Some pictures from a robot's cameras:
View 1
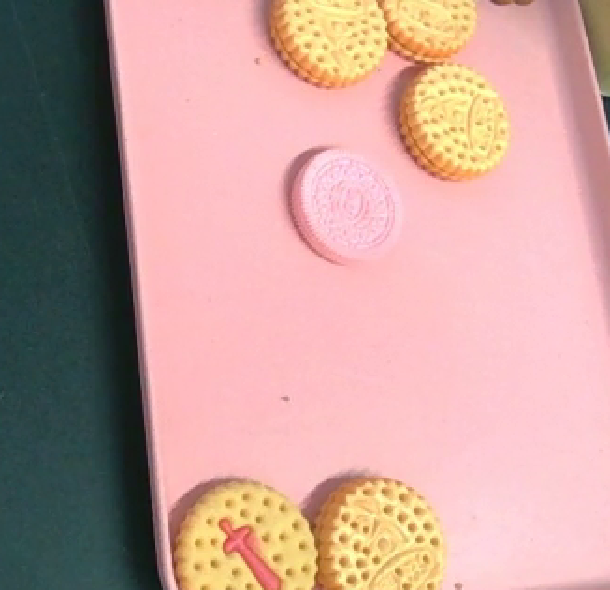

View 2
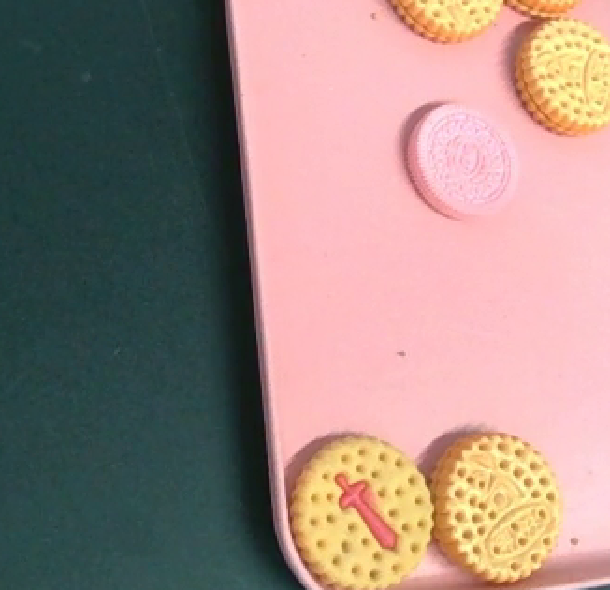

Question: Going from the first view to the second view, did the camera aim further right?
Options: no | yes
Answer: no

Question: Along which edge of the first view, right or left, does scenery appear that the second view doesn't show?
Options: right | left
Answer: right

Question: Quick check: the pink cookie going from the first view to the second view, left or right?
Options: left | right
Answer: right

